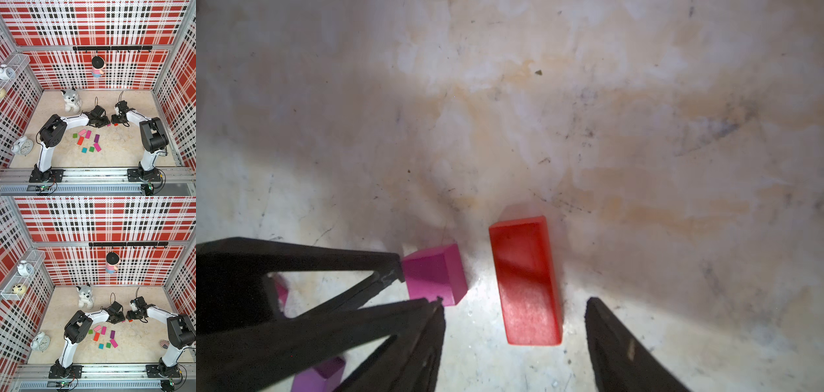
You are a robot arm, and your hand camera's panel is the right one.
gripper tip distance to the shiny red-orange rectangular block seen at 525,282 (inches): 0.8
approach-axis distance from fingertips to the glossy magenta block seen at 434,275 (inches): 1.2
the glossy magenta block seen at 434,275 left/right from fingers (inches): left 1.8
